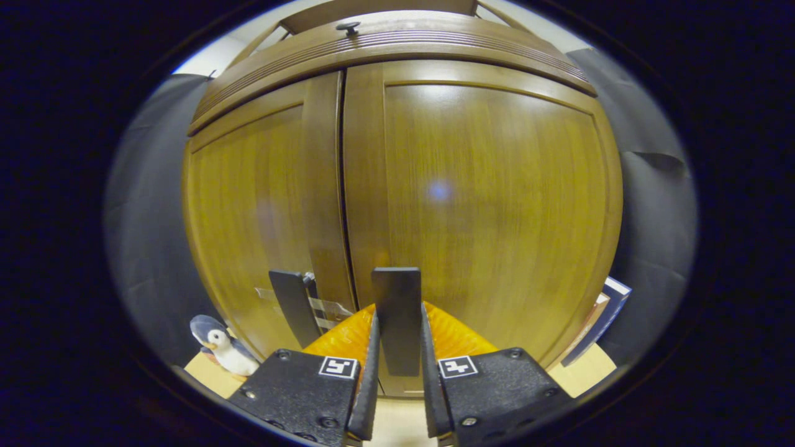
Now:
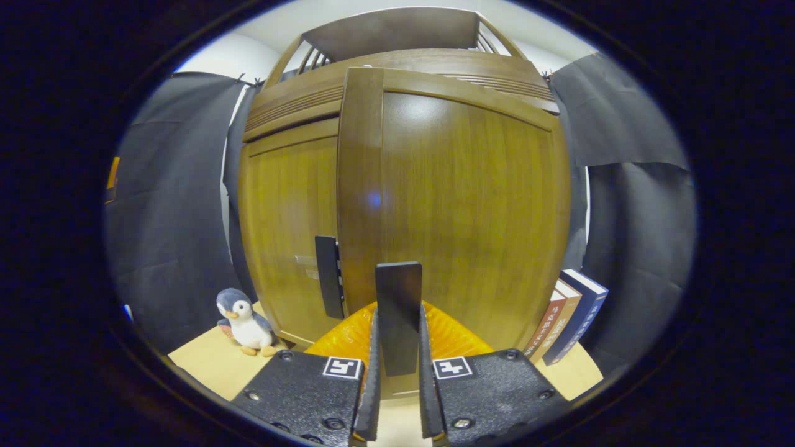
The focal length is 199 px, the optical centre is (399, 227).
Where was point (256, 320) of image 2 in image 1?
[237, 348]
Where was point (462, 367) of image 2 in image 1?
on the gripper
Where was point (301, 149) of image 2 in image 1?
[248, 132]
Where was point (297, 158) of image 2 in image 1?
[243, 144]
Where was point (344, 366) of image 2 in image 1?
on the gripper
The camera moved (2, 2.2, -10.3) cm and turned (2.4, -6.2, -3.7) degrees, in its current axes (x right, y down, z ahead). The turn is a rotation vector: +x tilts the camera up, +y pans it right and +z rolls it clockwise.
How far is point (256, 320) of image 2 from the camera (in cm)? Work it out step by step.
In image 1: (237, 348)
Lens distortion: too large to triangulate
Estimated depth: about 39.8 cm
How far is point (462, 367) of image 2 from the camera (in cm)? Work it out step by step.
In image 1: it moves with the camera, so can't triangulate
Estimated depth: about 6.2 cm
